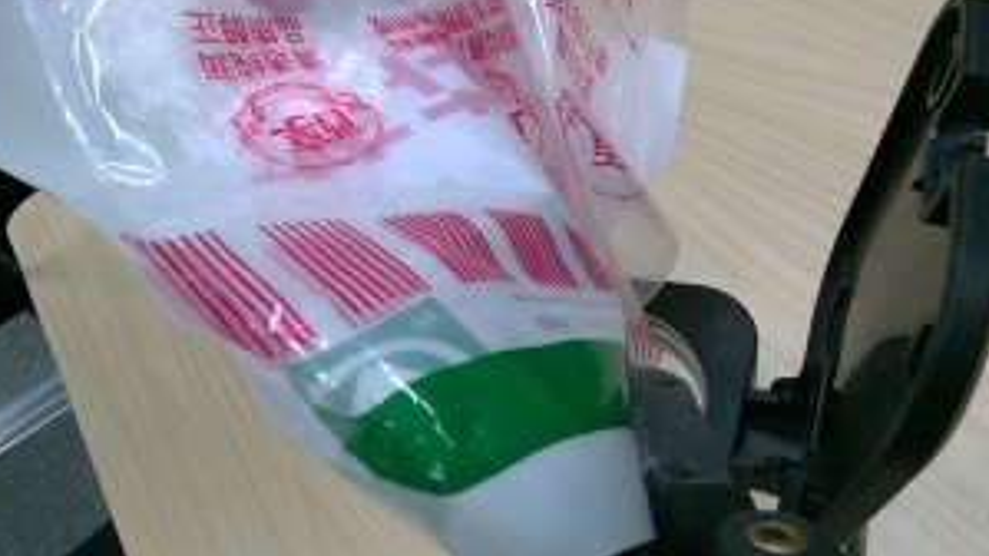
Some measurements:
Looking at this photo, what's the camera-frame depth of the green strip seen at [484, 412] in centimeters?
Approximately 6.8 centimetres.

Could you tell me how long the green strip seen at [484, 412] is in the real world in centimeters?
Approximately 3.0 centimetres.

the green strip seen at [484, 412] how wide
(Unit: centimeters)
Approximately 1.0 centimetres.

